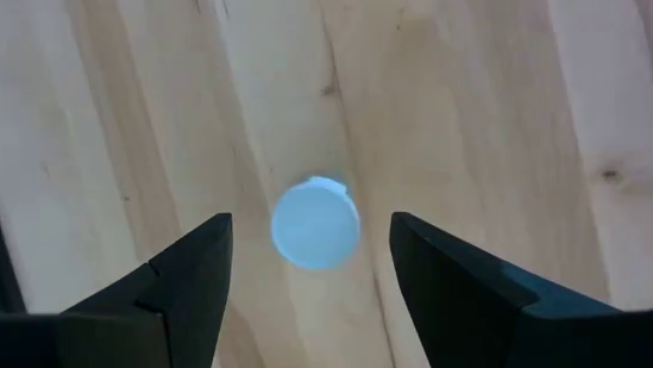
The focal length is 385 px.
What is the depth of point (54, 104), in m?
0.193
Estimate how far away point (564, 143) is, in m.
0.159
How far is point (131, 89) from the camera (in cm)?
18.6
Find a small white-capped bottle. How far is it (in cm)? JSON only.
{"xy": [314, 223], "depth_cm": 11.7}
